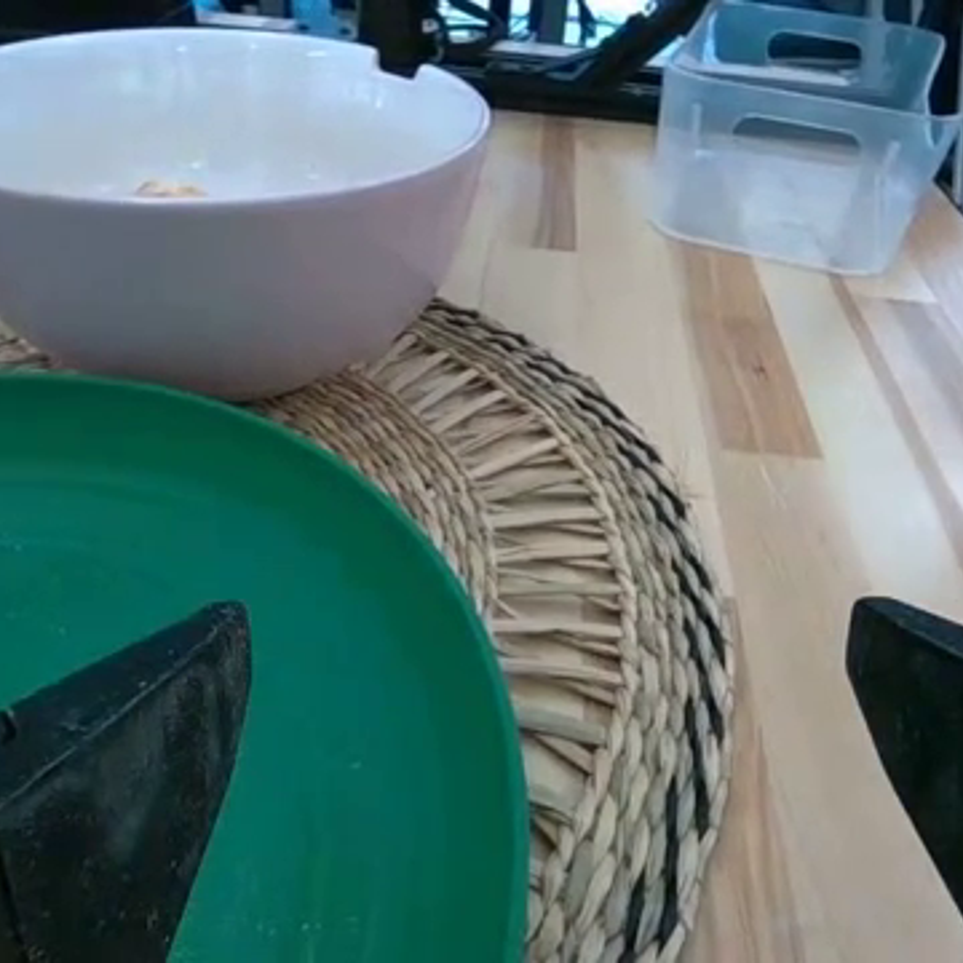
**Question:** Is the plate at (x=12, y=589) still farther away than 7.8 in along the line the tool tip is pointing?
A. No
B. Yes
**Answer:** A

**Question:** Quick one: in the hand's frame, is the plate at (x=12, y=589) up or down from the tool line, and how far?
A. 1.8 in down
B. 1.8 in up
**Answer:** A

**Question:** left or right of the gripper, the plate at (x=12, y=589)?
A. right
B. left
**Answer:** B

